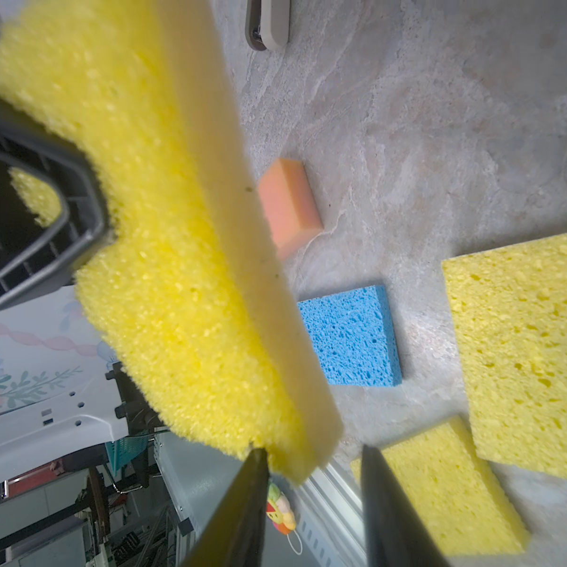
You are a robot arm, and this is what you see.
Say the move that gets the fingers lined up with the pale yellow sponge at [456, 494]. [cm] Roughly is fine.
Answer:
Right by 10 cm, down by 13 cm
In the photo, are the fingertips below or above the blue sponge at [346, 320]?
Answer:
Below
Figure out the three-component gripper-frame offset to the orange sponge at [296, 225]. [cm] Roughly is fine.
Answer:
Left by 1 cm, up by 0 cm, forward by 22 cm
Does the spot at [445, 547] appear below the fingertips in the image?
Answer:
Yes
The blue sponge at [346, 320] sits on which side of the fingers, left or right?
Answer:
Right
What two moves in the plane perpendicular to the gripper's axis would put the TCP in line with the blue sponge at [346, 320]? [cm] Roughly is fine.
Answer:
Right by 3 cm, down by 6 cm
